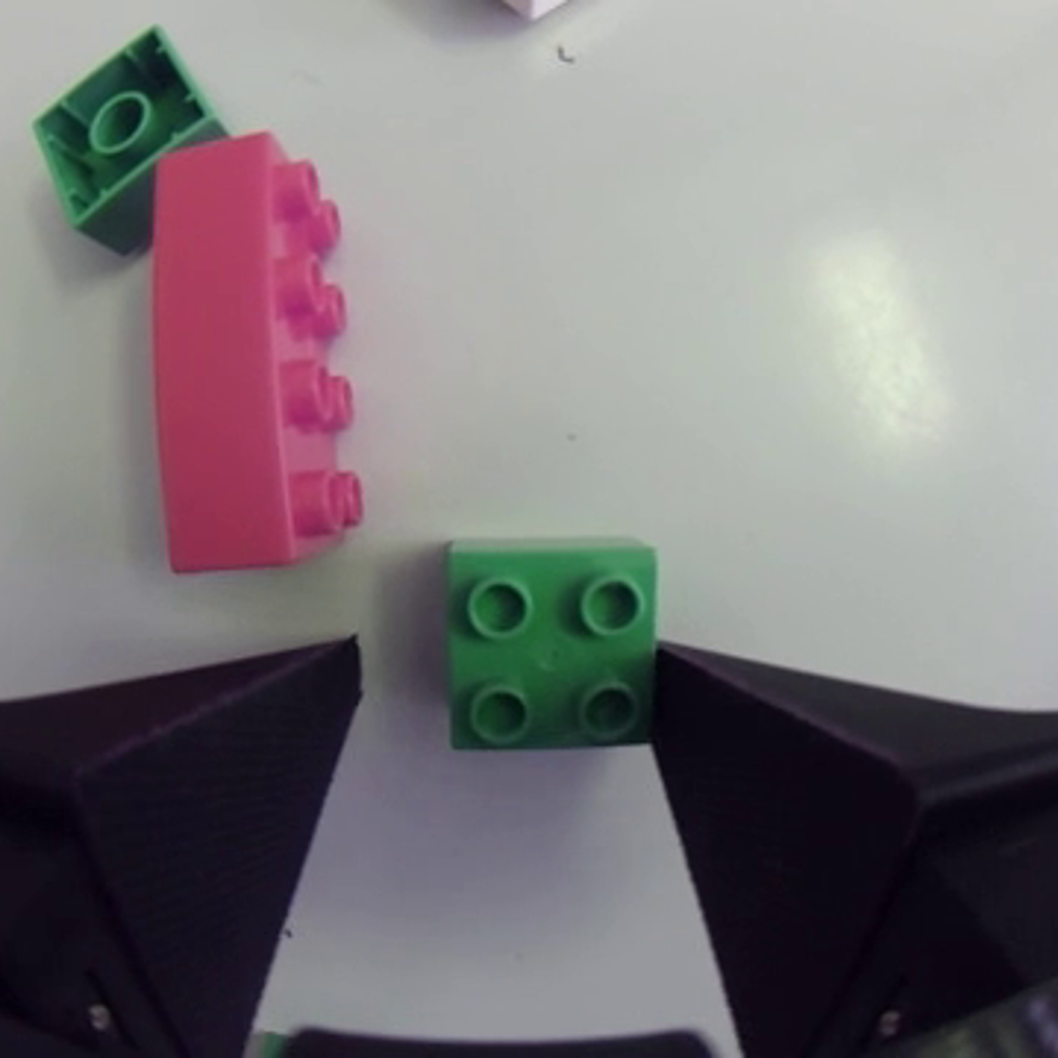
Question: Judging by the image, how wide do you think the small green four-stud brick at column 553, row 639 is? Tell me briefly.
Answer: I'd say 34 mm.

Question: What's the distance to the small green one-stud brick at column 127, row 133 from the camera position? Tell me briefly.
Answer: I'd estimate 102 mm.

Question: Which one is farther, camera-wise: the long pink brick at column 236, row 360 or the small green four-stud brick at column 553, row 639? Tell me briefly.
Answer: The small green four-stud brick, by depth.

